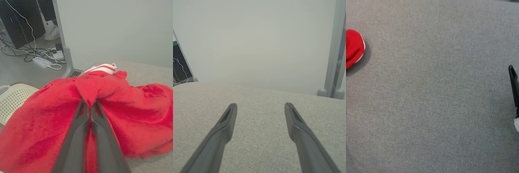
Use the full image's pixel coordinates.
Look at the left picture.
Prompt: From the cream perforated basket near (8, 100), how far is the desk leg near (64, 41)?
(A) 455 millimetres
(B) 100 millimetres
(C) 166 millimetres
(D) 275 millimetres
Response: (A)

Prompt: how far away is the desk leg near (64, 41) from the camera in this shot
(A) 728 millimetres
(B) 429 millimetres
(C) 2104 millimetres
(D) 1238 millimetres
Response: (A)

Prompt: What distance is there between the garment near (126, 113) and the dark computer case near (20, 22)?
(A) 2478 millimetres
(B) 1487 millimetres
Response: (B)

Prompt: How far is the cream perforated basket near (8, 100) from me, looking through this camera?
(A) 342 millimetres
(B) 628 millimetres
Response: (B)

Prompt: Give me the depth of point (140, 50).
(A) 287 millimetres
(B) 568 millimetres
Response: (B)

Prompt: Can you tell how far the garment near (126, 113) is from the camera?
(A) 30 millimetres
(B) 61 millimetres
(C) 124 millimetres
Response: (C)

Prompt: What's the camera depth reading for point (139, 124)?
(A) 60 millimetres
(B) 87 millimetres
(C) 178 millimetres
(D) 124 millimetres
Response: (D)

